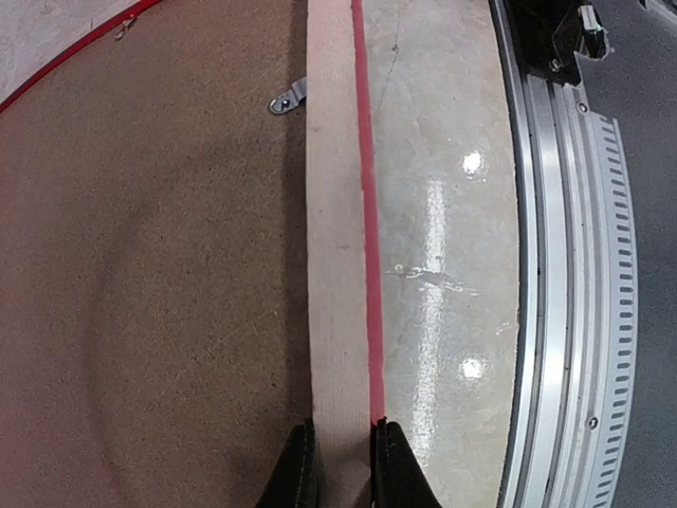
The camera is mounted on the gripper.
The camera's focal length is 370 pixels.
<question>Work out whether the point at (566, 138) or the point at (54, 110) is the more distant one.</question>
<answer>point at (566, 138)</answer>
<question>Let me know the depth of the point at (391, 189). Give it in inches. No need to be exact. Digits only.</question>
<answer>10</answer>
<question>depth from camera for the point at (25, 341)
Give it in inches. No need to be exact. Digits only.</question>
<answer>5</answer>
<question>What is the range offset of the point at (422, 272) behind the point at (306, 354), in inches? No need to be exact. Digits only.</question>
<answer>5</answer>
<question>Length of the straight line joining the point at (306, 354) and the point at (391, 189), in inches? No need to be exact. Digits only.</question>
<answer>7</answer>
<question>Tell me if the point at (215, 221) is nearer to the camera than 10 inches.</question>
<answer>Yes.</answer>
